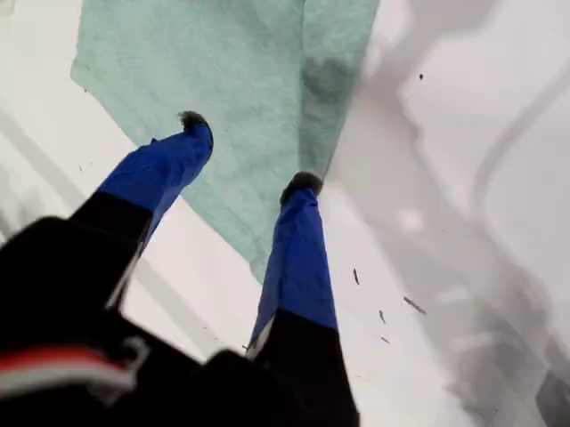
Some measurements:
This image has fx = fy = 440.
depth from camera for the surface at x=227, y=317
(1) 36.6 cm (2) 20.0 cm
(1) 36.6 cm
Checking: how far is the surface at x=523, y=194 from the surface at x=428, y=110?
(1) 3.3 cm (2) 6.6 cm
(2) 6.6 cm
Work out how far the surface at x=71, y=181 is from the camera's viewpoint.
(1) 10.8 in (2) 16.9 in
(2) 16.9 in
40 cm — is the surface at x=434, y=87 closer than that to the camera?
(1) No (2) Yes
(2) Yes
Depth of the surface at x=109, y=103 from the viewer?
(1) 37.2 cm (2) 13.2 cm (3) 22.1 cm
(1) 37.2 cm
